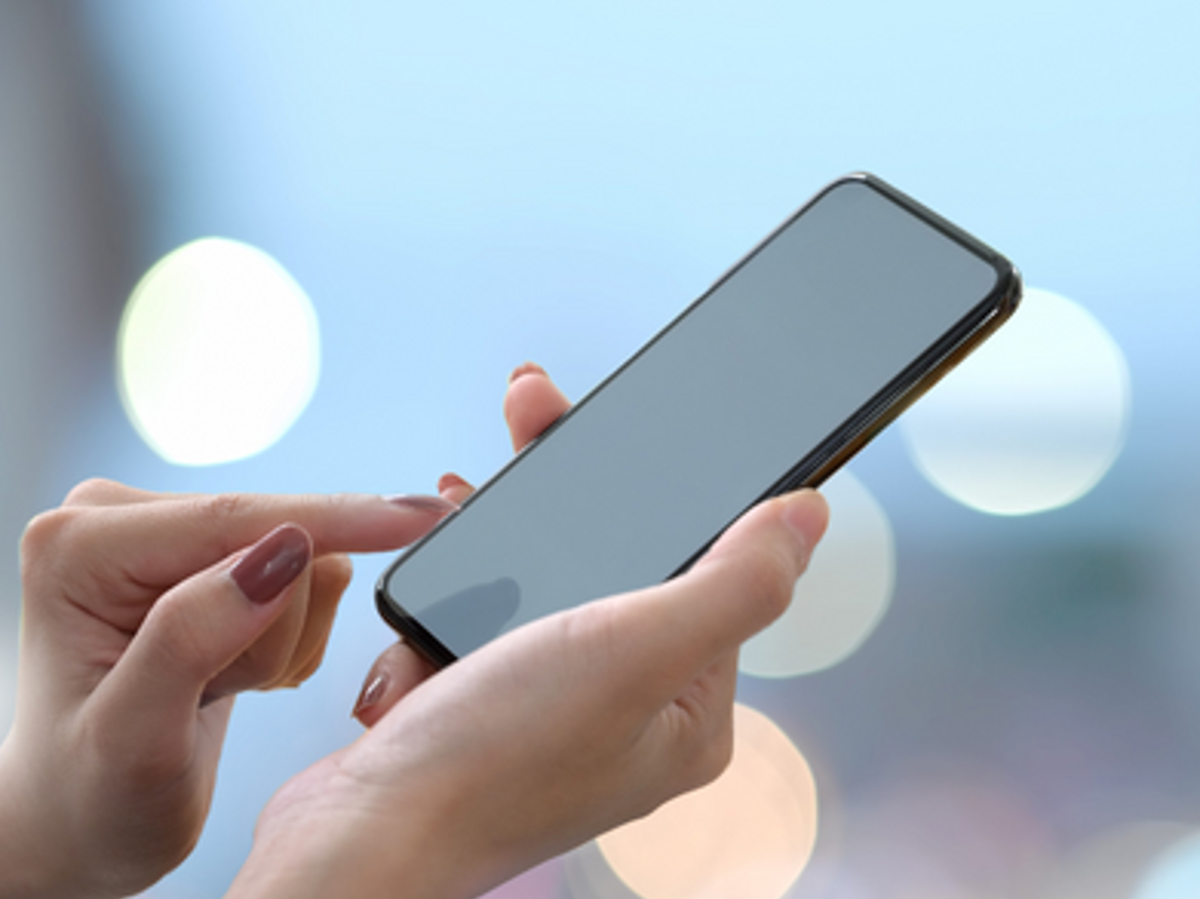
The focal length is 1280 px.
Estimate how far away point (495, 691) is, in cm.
20.9
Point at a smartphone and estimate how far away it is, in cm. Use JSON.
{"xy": [710, 415], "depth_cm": 27.1}
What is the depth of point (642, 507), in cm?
26.6
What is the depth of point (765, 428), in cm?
26.5
